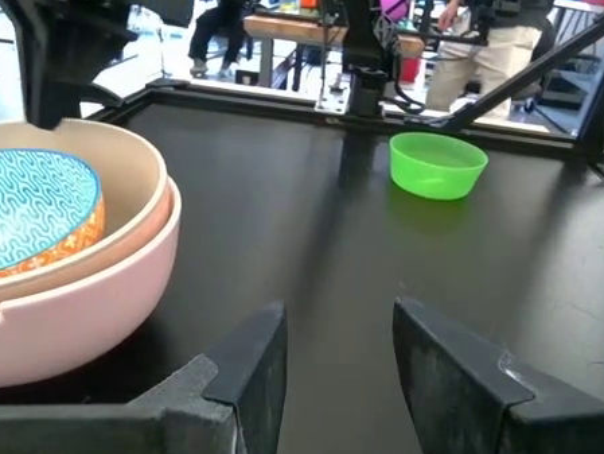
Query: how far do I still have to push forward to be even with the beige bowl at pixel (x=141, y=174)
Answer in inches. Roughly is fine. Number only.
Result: 7
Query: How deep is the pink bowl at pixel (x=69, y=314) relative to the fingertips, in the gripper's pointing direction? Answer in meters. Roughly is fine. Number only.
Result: 0.08
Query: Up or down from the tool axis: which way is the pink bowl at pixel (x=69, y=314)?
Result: down
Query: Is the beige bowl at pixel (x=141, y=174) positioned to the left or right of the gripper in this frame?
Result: left
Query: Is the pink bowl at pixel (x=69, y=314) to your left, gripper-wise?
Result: yes
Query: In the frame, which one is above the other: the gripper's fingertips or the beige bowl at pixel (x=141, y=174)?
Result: the beige bowl at pixel (x=141, y=174)
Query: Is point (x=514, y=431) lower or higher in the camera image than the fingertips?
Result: lower
